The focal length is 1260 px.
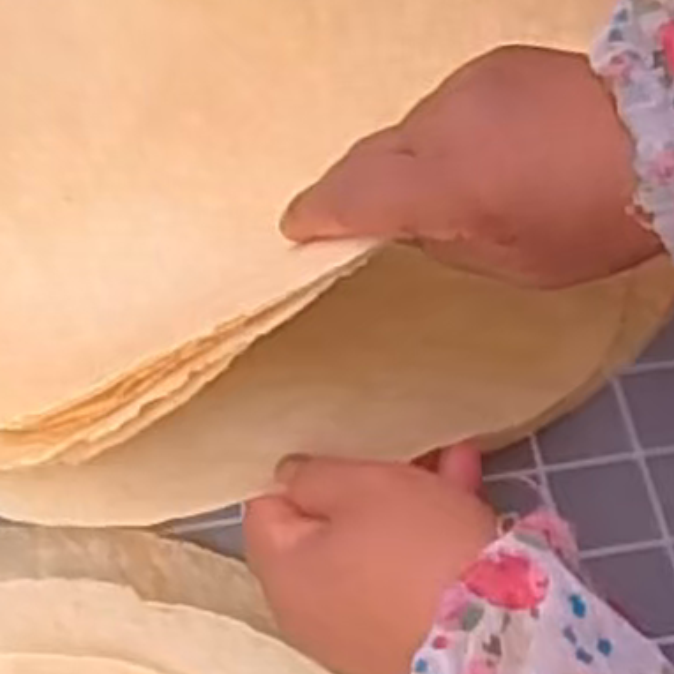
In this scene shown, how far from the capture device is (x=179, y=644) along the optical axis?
1.560 feet

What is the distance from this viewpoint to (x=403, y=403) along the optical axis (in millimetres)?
482

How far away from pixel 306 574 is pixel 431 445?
3.43 inches

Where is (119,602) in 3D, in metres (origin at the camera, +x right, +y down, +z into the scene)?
(-0.083, 0.100, 0.484)

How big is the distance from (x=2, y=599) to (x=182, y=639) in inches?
2.87

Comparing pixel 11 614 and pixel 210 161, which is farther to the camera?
pixel 210 161

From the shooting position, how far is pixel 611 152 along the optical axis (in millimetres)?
383

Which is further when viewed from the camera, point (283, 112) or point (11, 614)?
point (283, 112)

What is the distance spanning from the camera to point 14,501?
1.498ft

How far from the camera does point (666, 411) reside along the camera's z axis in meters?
0.54

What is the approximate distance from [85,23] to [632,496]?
31.6cm

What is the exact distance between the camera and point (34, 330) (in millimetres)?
502

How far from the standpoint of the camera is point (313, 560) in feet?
1.29

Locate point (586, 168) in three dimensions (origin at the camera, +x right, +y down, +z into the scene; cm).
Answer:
(7.4, -5.1, 38.5)

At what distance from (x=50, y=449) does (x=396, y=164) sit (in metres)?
0.16

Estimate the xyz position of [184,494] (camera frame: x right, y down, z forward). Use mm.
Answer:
(-54, 55, 451)

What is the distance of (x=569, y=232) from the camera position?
392 mm

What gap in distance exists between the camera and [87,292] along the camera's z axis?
51.6 centimetres

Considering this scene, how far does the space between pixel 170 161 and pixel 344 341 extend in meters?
0.12

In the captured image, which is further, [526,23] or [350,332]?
[526,23]
